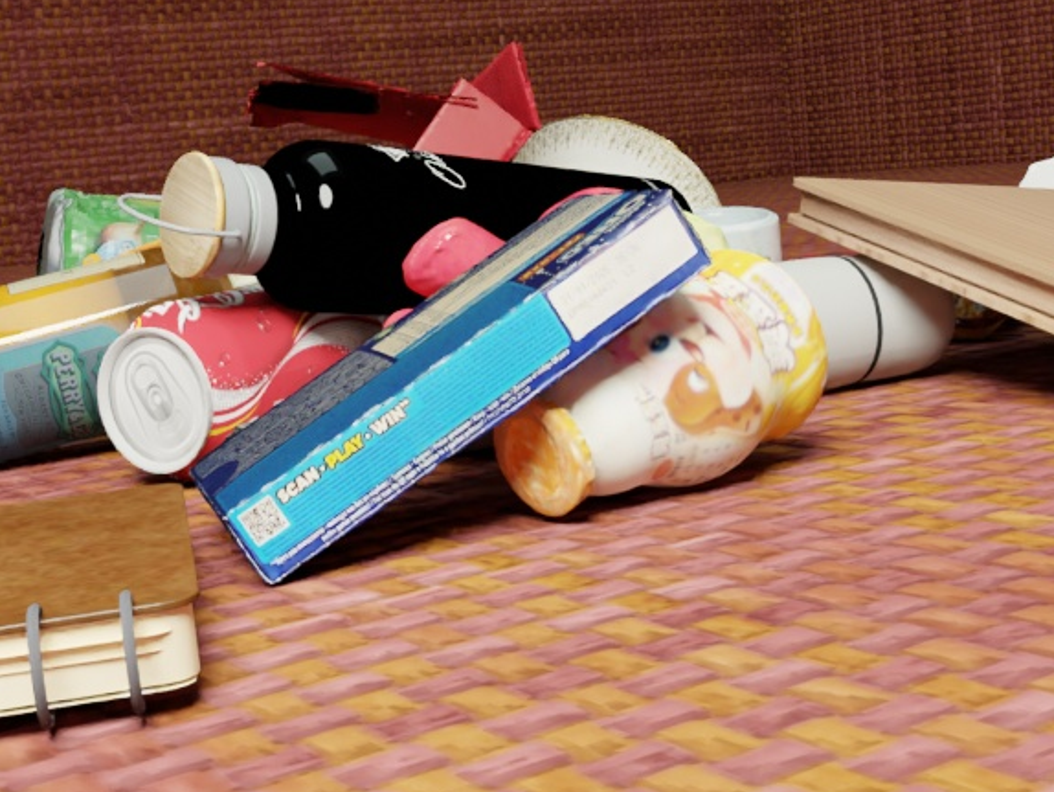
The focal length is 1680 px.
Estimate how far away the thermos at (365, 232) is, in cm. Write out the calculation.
Opposite edges: (159, 214), (668, 185)
True size across the line of sight ≈ 18.8 cm
Size in pixels = sqrt((668 - 159)^2 + (214 - 185)^2) = 510 px
Depth = focal length * true size / size in pixels = 1680 * 18.8 / 510 = 61.9 cm
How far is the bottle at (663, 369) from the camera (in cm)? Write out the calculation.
Opposite edges: (535, 512), (806, 294)
True size across the line of sight ≈ 10.4 cm
Size in pixels = sqrt((806 - 535)^2 + (512 - 294)^2) = 348 px
Depth = focal length * true size / size in pixels = 1680 * 10.4 / 348 = 50.2 cm
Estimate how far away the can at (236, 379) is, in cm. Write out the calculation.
Opposite edges: (143, 472), (352, 316)
True size across the line of sight ≈ 9.6 cm
Size in pixels = sqrt((352 - 143)^2 + (472 - 316)^2) = 261 px
Depth = focal length * true size / size in pixels = 1680 * 9.6 / 261 = 61.8 cm
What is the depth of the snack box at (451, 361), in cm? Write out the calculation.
Opposite edges: (228, 529), (678, 207)
True size across the line of sight ≈ 15.8 cm
Size in pixels = sqrt((678 - 228)^2 + (529 - 207)^2) = 553 px
Depth = focal length * true size / size in pixels = 1680 * 15.8 / 553 = 48.0 cm
